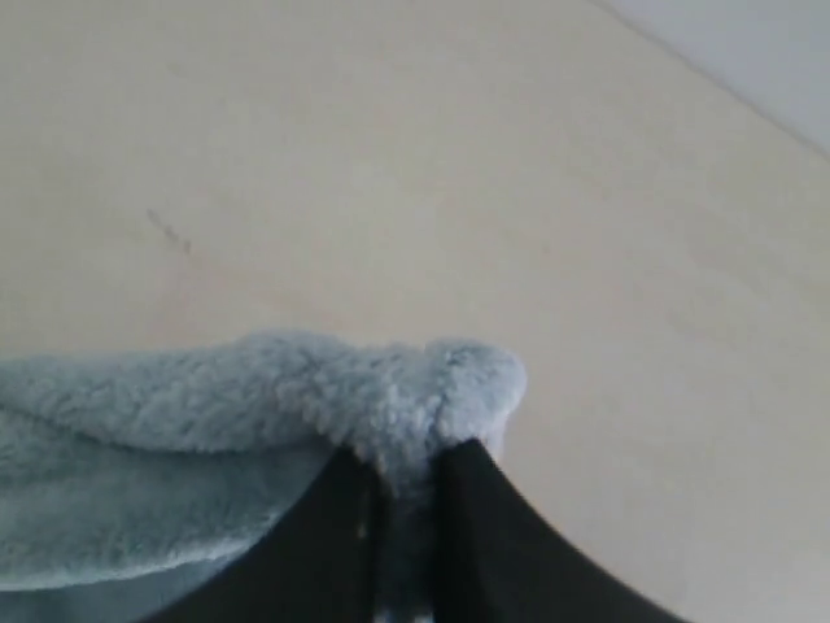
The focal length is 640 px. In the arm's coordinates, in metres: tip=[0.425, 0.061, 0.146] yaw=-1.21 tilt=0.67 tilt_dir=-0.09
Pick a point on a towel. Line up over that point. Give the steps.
Towel: at (151, 464)
Spot straight below the gripper: (279, 444)
Error right in the image ≈ -0.045 m
Error up in the image ≈ -0.003 m
Image right, in the arm's axes = (cos(yaw), sin(yaw)) = (cos(-1.21), sin(-1.21)) = (0.353, -0.936)
Image up, in the arm's axes = (-sin(yaw), cos(yaw)) = (0.936, 0.353)
Move = error right × image right + error up × image up = -0.045 × (0.353, -0.936) + (-0.003) × (0.936, 0.353) = (-0.019, 0.041) m
Goal = tip + move = (0.425, 0.061) + (-0.019, 0.041) = (0.406, 0.102) m
Distance to move = √((-0.019)² + 0.041²) = 0.045 m
Lined up already (within 0.02 m)? 0.045 ≥ 0.02, so no
